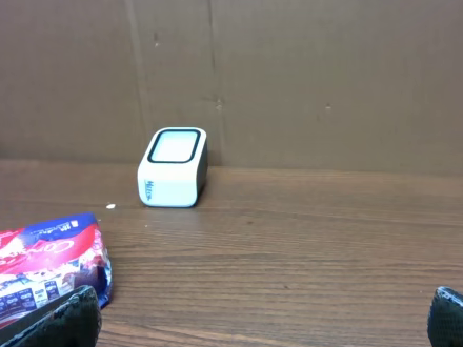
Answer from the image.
**Question:** Give the lateral move that would center the gripper on the packet. In millimeters, please. A rough figure will do. Answer in JSON. Use signs: + is right.
**Answer:** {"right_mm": -222}

**Question:** Give the along-axis distance from the fingertip plane to the packet. In millimeters, please. A rough figure will do. Answer in JSON.
**Answer:** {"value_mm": 173}

